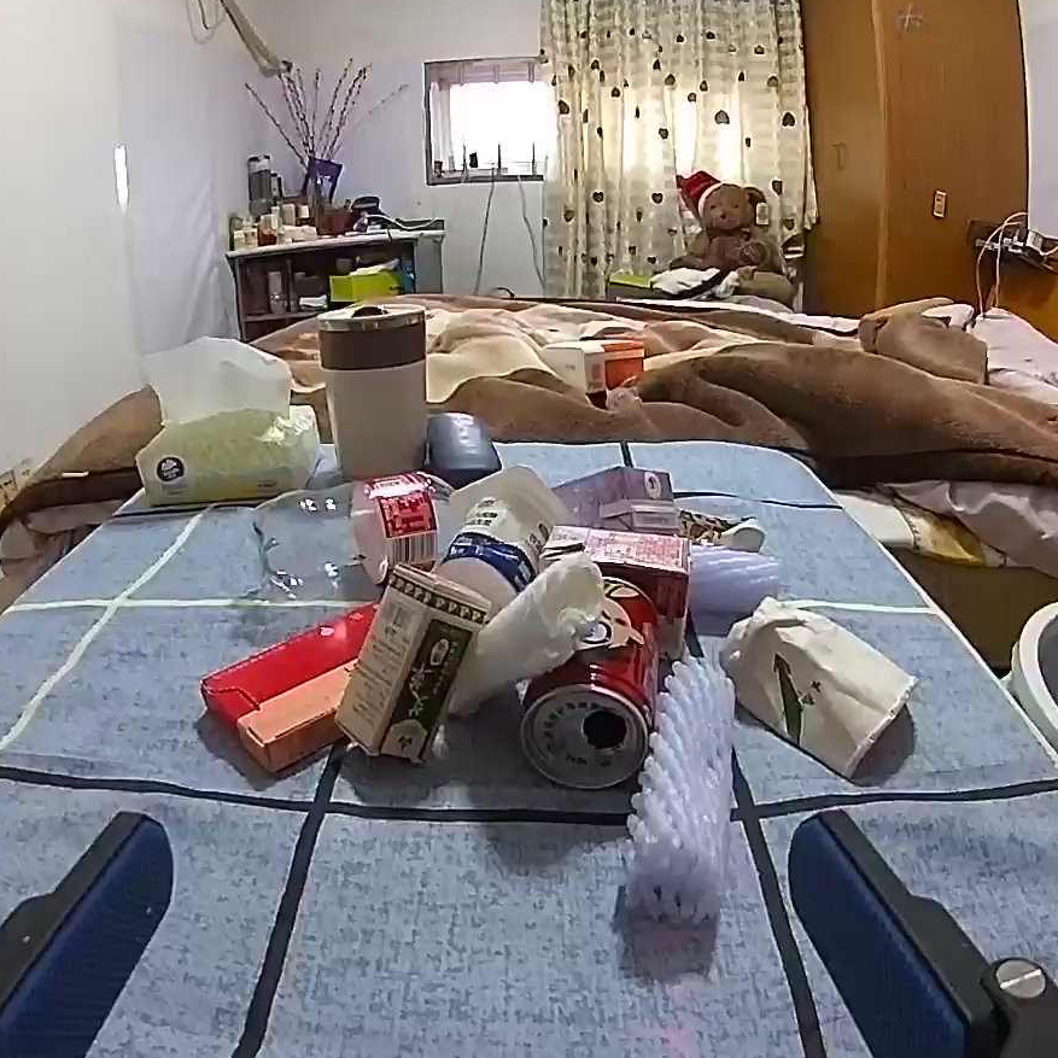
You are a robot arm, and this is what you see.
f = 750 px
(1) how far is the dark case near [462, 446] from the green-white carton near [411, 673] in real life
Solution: 33.2 cm or so.
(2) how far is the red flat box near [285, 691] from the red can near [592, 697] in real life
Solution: 13.1 cm or so.
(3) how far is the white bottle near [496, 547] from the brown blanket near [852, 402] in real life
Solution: 64.9 cm or so.
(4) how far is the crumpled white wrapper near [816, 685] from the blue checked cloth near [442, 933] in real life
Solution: 18.1 cm or so.
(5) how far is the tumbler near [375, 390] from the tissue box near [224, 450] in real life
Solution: 12.5 cm or so.
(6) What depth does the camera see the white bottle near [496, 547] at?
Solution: It's roughly 36.0 cm from the lens.
